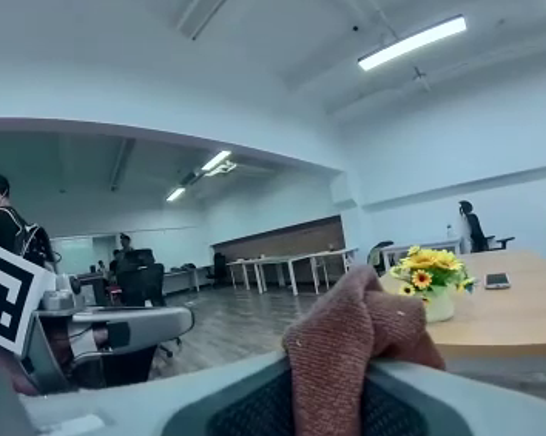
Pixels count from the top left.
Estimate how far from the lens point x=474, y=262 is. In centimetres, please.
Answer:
89.0cm
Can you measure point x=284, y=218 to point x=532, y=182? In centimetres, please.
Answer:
468.6cm
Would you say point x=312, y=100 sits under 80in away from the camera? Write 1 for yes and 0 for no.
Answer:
0
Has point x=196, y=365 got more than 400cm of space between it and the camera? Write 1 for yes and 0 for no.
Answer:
0
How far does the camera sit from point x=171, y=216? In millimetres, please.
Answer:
6555mm
